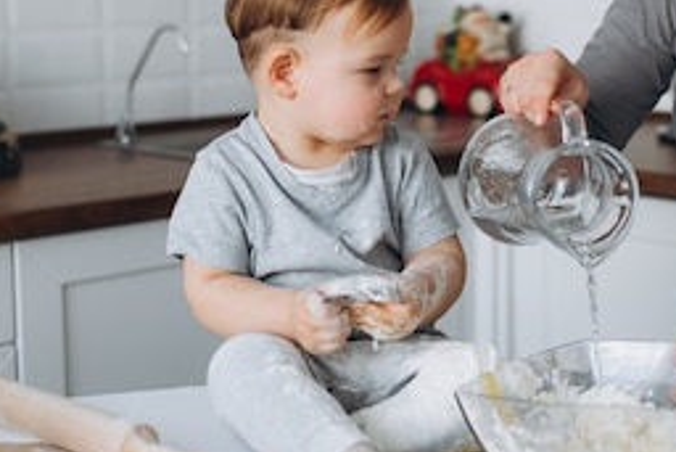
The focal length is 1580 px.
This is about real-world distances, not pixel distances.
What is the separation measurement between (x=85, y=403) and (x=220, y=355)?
181mm

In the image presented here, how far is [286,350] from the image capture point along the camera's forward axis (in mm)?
1268

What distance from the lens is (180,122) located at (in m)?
3.07

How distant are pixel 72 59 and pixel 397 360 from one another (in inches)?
67.6

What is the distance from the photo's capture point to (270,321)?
4.25 ft

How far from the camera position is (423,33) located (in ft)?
11.4

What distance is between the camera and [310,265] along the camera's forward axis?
1375mm

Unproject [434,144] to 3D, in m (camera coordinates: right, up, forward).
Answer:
(0.17, 0.14, 2.78)

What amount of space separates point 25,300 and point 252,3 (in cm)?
98

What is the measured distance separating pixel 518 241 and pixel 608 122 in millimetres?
473

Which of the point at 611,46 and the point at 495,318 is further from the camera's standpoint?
the point at 495,318

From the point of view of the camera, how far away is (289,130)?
1398mm

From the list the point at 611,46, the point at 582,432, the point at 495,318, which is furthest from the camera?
the point at 495,318

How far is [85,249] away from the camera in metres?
2.29

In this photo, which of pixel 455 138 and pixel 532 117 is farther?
pixel 455 138

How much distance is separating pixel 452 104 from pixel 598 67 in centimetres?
137

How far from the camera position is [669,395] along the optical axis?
3.99 feet

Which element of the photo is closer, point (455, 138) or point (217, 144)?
point (217, 144)

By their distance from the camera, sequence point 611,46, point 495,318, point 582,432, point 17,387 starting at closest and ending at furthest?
point 582,432 → point 17,387 → point 611,46 → point 495,318

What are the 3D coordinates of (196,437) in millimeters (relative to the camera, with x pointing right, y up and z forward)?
(-119, -177, 1344)

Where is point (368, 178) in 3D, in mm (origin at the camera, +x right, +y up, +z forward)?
(28, 43, 1422)

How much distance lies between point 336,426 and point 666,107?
2098mm

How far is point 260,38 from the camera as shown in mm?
1370
